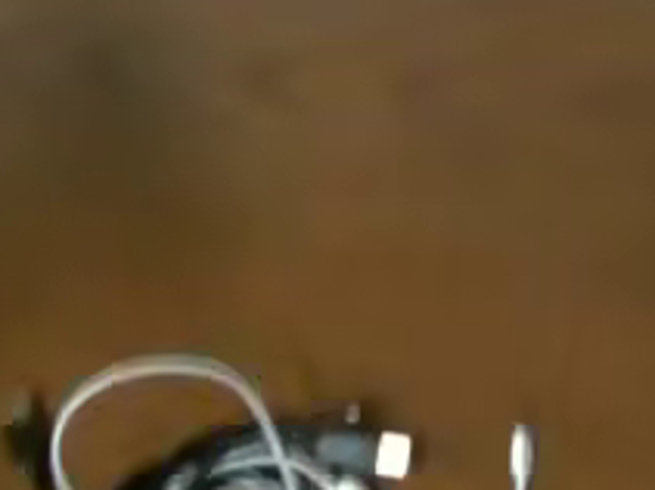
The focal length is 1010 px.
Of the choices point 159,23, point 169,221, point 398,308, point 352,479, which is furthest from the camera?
point 159,23

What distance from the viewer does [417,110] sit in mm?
549

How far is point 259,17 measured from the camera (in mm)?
630

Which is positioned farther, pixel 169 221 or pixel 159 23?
pixel 159 23

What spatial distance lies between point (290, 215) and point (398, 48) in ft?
0.402

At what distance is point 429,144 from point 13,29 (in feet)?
1.015

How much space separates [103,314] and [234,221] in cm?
8.0

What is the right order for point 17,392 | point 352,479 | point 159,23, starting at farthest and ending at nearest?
1. point 159,23
2. point 17,392
3. point 352,479

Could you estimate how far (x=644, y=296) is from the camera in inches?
17.44

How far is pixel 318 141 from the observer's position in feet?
1.829

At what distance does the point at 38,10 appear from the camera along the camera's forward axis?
696 millimetres

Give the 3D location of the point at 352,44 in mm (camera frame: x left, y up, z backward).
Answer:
(-17, 115, -593)

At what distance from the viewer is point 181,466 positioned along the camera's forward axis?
441 millimetres

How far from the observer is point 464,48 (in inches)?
22.25

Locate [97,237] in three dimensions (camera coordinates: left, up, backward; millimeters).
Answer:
(119, 3, -566)

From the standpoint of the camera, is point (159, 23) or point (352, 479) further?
point (159, 23)

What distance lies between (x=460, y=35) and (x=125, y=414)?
0.272m

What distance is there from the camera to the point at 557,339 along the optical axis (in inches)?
17.50

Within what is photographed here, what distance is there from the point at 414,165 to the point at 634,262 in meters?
0.130

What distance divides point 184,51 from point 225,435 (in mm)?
275

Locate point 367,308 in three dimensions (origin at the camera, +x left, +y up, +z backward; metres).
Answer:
(-0.021, -0.031, -0.486)

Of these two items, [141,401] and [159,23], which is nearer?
[141,401]

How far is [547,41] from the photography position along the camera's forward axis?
21.64 inches
